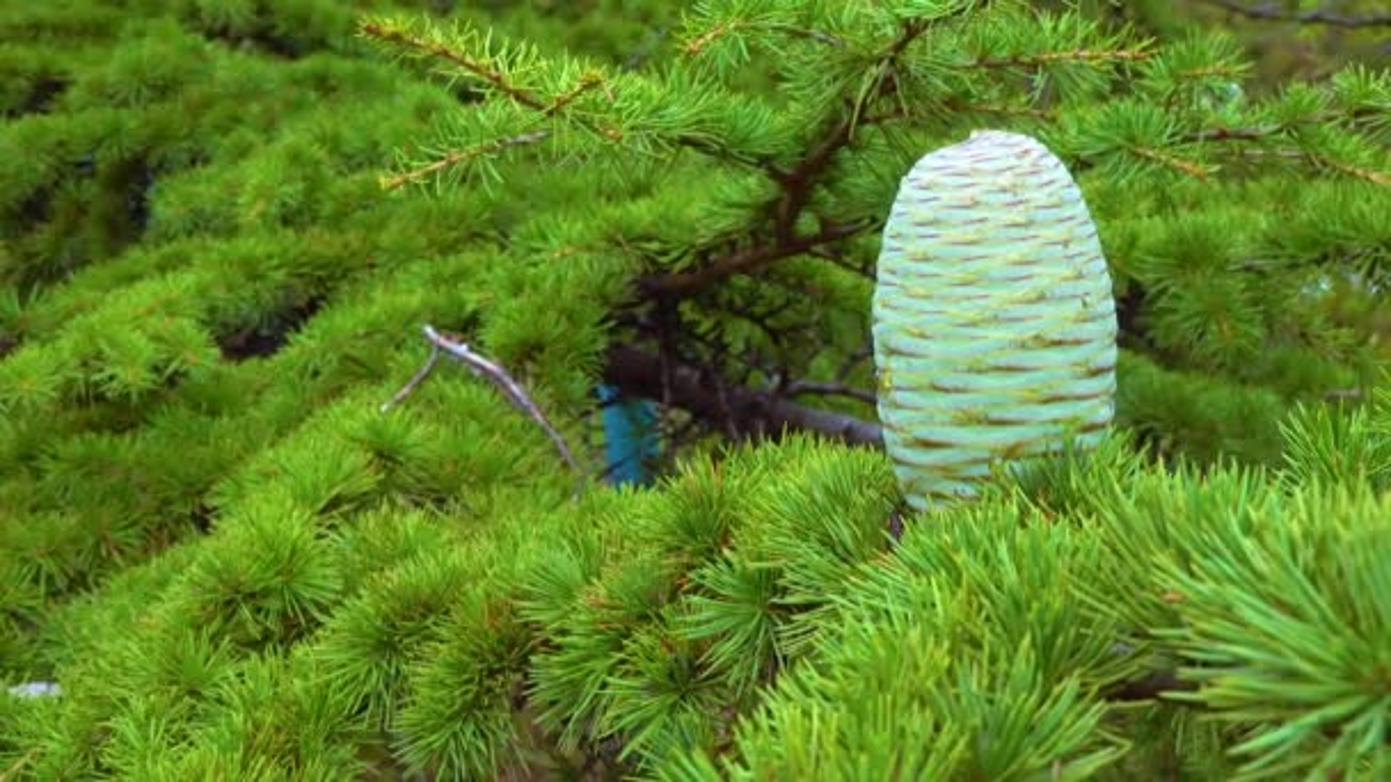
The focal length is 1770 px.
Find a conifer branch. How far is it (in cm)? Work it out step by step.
Pixel: (454, 60)
Edge pixels: (364, 24), (545, 104)
Size in pixels = sqrt((545 - 364)^2 + (104 - 24)^2) = 198 px
Physical size: about 6.0 cm
Distance = focal length * physical size / size in pixels = 1770 * 6.0 / 198 = 53.6 cm
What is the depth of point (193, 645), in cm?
49.4
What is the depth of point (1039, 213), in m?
0.42
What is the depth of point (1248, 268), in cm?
68.6
